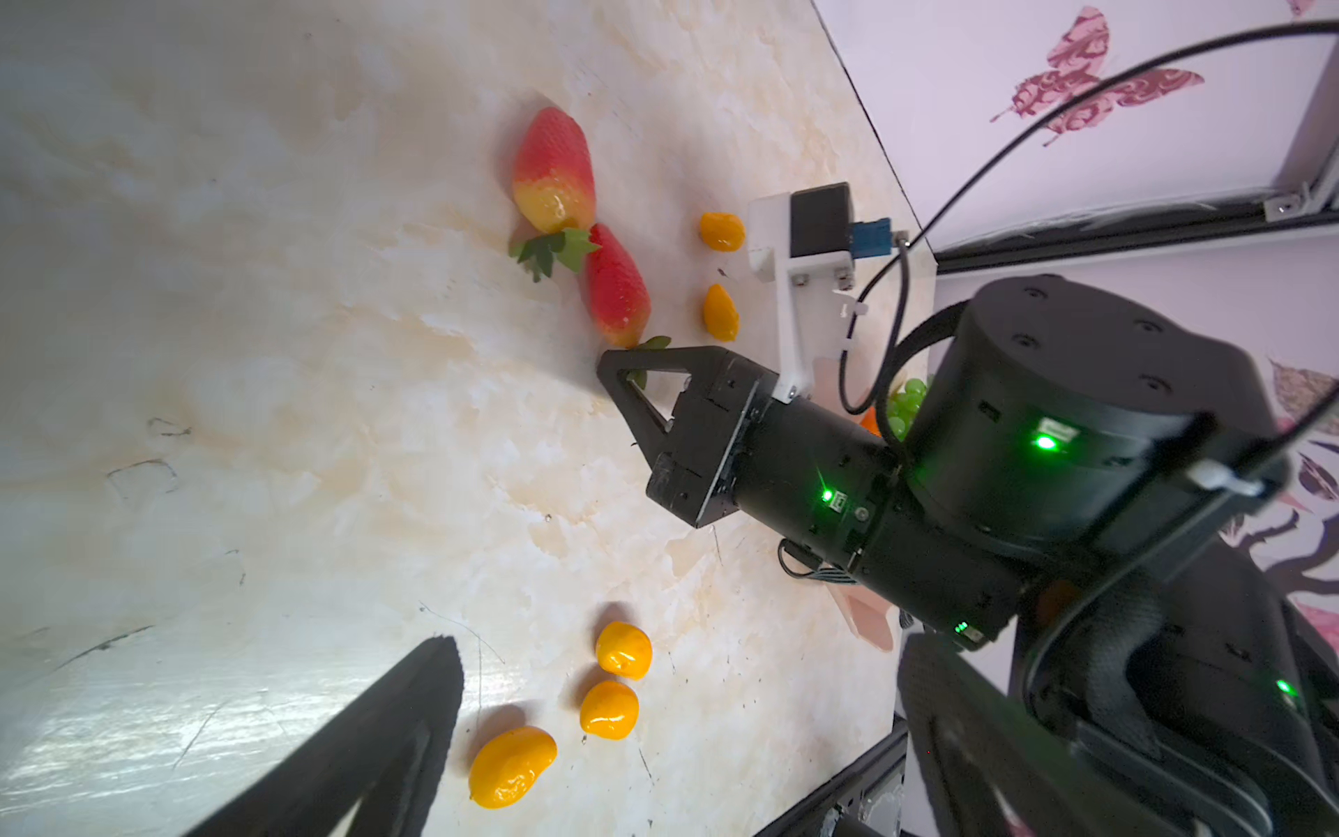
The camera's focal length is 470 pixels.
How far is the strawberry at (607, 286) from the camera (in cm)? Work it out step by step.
Actual size ≈ 3.0 cm
Edges: (586, 293), (642, 276)
Size in pixels = √((642 - 586)² + (293 - 276)²) = 59 px
Depth = focal length × actual size / size in pixels = 470 × 3.0 / 59 = 23.9 cm
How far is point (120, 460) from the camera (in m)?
0.134
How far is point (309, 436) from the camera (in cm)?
16.6
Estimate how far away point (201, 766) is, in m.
0.149
